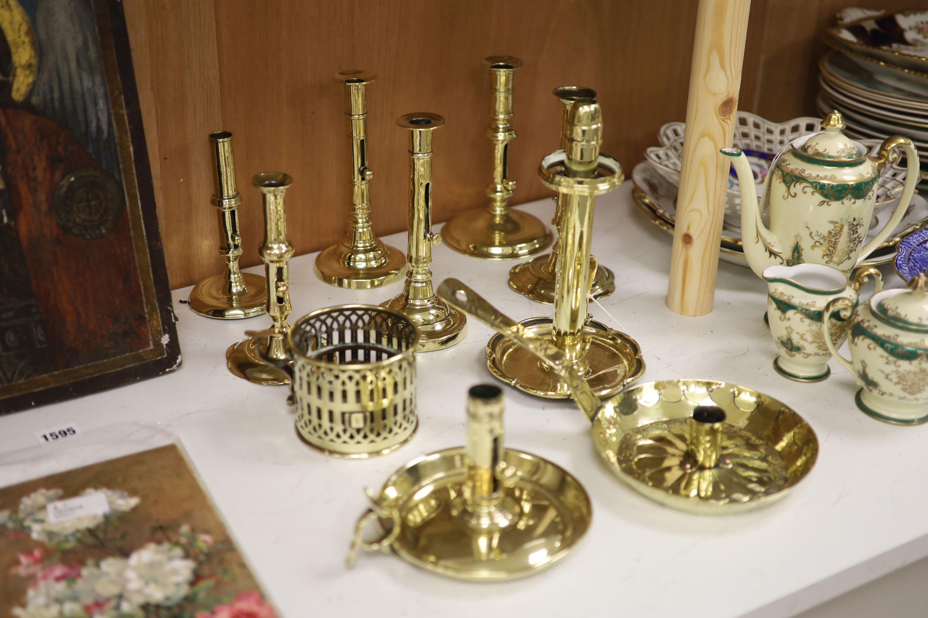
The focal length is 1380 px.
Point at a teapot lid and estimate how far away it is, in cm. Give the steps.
Position in the image: (831, 142)
Edges: (809, 136), (866, 153)
Size in the image = sqrt((866 - 809)**2 + (153 - 136)**2) = 59 px
True size ~ 5.6 cm
Distance = focal length * true size / size in the image = 1380 * 5.6 / 59 = 131.0 cm
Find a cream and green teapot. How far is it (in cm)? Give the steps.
Position in the image: (818, 200)
Edges: (742, 239), (915, 150)
Size in the image = sqrt((915 - 742)**2 + (239 - 150)**2) = 195 px
True size ~ 18.7 cm
Distance = focal length * true size / size in the image = 1380 * 18.7 / 195 = 132.3 cm
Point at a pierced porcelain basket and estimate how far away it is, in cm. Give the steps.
Position in the image: (762, 158)
Edges: (649, 148), (905, 171)
Size in the image = sqrt((905 - 649)**2 + (171 - 148)**2) = 257 px
True size ~ 29.7 cm
Distance = focal length * true size / size in the image = 1380 * 29.7 / 257 = 159.5 cm
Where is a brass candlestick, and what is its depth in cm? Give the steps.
Position in the image: (573, 276)
Edges: (562, 395), (587, 98)
Size in the image = sqrt((587 - 562)**2 + (395 - 98)**2) = 298 px
True size ~ 27.6 cm
Distance = focal length * true size / size in the image = 1380 * 27.6 / 298 = 127.8 cm
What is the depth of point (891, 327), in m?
1.204
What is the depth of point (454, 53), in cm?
151.3
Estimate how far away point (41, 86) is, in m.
1.181
